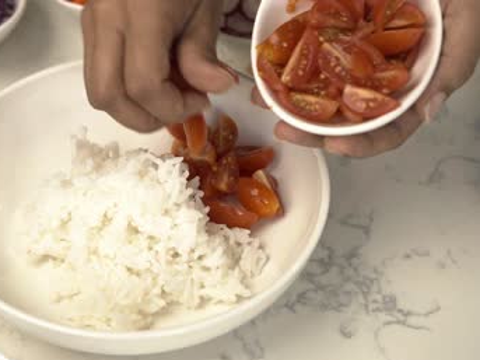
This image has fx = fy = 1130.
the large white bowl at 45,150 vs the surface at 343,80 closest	the surface at 343,80
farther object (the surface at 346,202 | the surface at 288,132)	the surface at 346,202
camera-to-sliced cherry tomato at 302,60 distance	57.6 centimetres
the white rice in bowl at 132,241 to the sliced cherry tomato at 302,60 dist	13.4 centimetres
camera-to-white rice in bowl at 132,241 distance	61.3 centimetres
